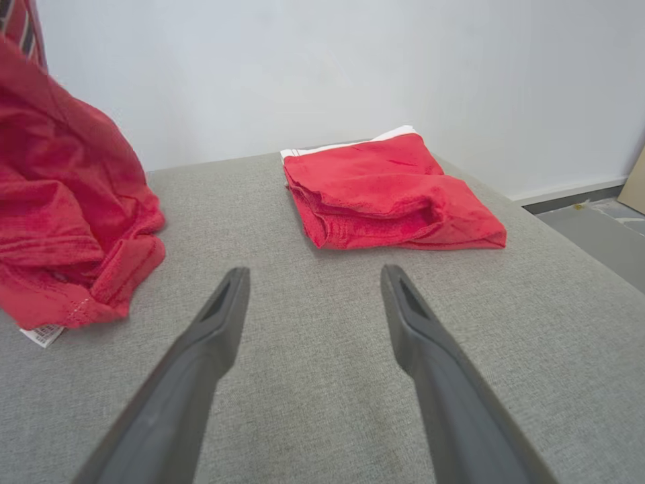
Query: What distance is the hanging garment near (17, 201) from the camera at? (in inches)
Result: 7.3 in
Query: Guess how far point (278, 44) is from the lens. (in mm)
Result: 545 mm
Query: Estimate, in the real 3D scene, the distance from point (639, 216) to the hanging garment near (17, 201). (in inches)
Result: 49.2 in
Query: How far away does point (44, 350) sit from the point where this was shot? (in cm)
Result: 18.9 cm
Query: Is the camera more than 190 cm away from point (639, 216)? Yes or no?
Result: No
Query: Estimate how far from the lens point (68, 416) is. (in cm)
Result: 16.0 cm
